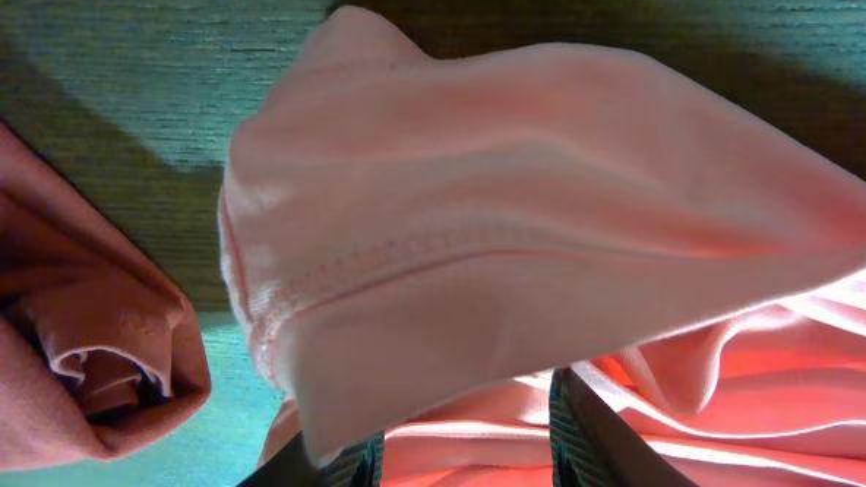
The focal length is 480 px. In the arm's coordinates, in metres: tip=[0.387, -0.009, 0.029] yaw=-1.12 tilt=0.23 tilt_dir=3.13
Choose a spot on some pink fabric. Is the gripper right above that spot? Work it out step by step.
Pink fabric: pixel (98, 326)
Spot straight below the gripper: (480, 267)
Offset right in the image ≈ -0.086 m
Offset up in the image ≈ -0.002 m
Image right, in the arm's axes = (cos(yaw), sin(yaw)) = (cos(-1.12), sin(-1.12)) = (0.436, -0.900)
Image up, in the arm's axes = (-sin(yaw), cos(yaw)) = (0.900, 0.436)
Move = offset right × image right + offset up × image up = -0.086 × (0.436, -0.900) + (-0.002) × (0.900, 0.436) = (-0.039, 0.077) m
Target = tip + move = (0.387, -0.009) + (-0.039, 0.077) = (0.348, 0.068) m
Length of the move = √((-0.039)² + 0.077²) = 0.086 m
Lined up (within 0.02 m)? 0.086 ≥ 0.02, so no
